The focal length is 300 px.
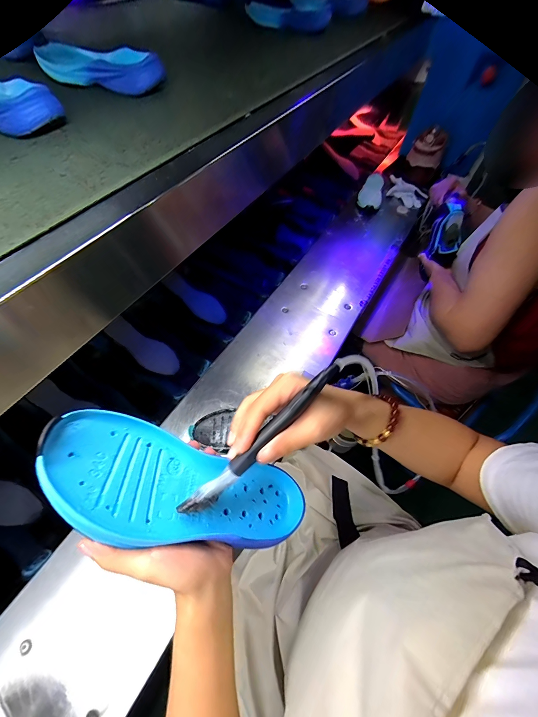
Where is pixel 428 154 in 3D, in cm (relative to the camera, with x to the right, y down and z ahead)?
(67.8, -87.1, 126.4)

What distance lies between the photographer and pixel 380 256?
100.2 centimetres

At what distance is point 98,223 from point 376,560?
415 mm

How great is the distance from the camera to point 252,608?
1.515 ft

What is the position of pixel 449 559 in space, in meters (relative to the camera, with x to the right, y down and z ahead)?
(0.132, 0.147, 0.217)

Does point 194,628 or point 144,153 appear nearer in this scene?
point 194,628

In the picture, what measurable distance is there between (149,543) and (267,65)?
2.625ft

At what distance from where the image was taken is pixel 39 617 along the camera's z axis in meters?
0.441

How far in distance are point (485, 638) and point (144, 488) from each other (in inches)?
9.58

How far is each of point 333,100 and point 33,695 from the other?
1.268 m

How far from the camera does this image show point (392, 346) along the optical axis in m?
0.868

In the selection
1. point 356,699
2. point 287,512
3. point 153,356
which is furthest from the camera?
point 153,356

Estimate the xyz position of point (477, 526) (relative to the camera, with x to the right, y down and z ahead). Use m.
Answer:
(0.165, 0.133, 0.234)

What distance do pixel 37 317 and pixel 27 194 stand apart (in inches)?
7.01

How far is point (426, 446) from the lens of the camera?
328 millimetres

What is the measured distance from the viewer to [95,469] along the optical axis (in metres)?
0.229

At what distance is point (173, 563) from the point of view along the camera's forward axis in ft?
0.748

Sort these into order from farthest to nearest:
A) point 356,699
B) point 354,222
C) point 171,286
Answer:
1. point 354,222
2. point 171,286
3. point 356,699

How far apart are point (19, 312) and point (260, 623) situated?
1.880 ft

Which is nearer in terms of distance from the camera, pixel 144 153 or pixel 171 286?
pixel 144 153

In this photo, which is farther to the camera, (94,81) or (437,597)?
(94,81)

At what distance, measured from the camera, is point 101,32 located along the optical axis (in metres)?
0.646

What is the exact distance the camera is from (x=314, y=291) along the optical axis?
85.4 centimetres
